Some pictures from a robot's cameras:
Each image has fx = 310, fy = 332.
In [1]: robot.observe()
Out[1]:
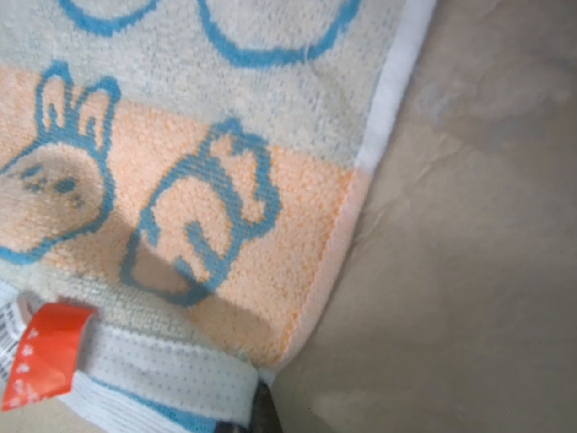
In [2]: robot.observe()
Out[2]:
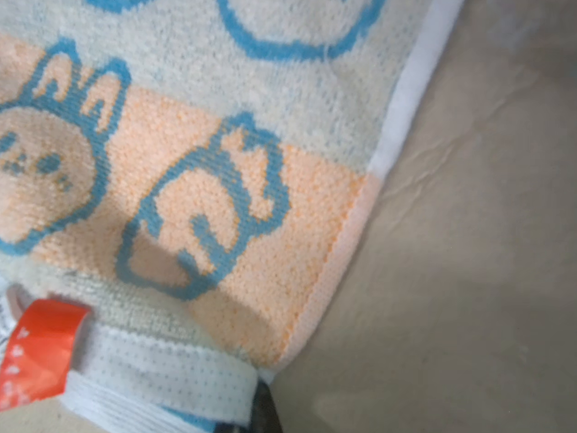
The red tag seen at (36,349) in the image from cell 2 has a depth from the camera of 79 mm.
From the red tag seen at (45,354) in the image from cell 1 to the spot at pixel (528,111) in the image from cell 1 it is 146 mm.
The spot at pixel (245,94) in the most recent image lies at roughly 87 mm from the camera.
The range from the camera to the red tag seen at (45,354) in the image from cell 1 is 84 mm.
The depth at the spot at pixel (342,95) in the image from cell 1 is 83 mm.
